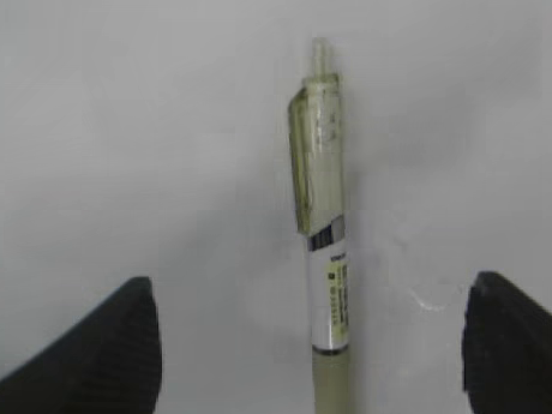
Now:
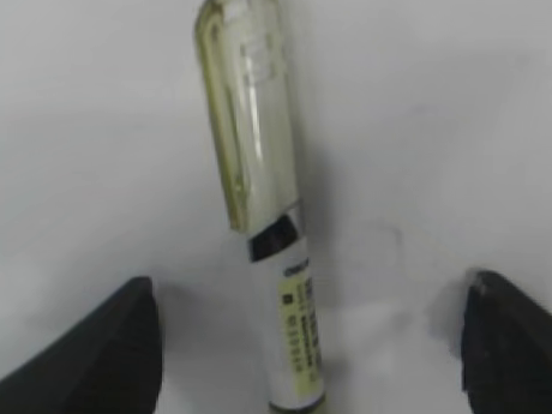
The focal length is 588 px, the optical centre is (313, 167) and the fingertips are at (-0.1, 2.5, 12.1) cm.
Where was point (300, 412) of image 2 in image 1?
[332, 352]
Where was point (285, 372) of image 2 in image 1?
[325, 324]
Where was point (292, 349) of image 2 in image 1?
[331, 309]
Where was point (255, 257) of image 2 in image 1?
[312, 248]
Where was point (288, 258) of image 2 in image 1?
[333, 250]
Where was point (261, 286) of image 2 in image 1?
[315, 266]
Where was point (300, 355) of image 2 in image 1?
[336, 314]
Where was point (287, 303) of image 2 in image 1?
[330, 278]
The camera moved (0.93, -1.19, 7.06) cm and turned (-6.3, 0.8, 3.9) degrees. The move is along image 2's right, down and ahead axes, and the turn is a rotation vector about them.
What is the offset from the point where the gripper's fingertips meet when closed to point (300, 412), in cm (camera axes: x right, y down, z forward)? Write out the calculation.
Match in image 1: (332, 352)
Lens distortion: small
Without the rotation = (332, 352) rotated by (6.3, -0.8, -3.9) degrees = (333, 282)
Disparity in y = 282 − 412 = -130 px
Pixels from centre = 282 − 167 = 115 px
Depth = (focal length × move down − pixels from centre × move ahead) ÷ disparity = (588 × (-1.19) − 115 × 7.06) ÷ (-130) = (-699.72 − 811.9) ÷ (-130) = -1511.62 ÷ (-130) = 11.6 cm
Right of the camera = (x − centre x) × depth ÷ focal length = (300 − 313) × 11.6 ÷ 588 = -0.3 cm
Down from the camera = (y − centre y) × depth ÷ focal length = (412 − 167) × 11.6 ÷ 588 = 4.8 cm
Offset = (right, down, depth) − fingertips = (-0.3, 4.8, 11.6) − (-0.1, 2.5, 12.1) = (-0.2, 2.3, -0.5) cm
Would the fingertips close on that exact spot? no
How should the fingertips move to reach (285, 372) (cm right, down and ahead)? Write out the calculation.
Match in image 1: (325, 324)
Lens distortion: small
Without the rotation = (325, 324) rotated by (6.3, -0.8, -3.9) degrees = (325, 256)
Disparity in y = 256 − 372 = -116 px
Pixels from centre = 256 − 167 = 89 px
Depth = (focal length × move down − pixels from centre × move ahead) ÷ disparity = (588 × (-1.19) − 89 × 7.06) ÷ (-116) = (-699.72 − 628.34) ÷ (-116) = -1328.06 ÷ (-116) = 11.4 cm
Right of the camera = (x − centre x) × depth ÷ focal length = (285 − 313) × 11.4 ÷ 588 = -0.5 cm
Down from the camera = (y − centre y) × depth ÷ focal length = (372 − 167) × 11.4 ÷ 588 = 4.0 cm
Offset = (right, down, depth) − fingertips = (-0.5, 4.0, 11.4) − (-0.1, 2.5, 12.1) = (-0.4, 1.5, -0.7) cm
Would the fingertips close on that exact spot? maybe
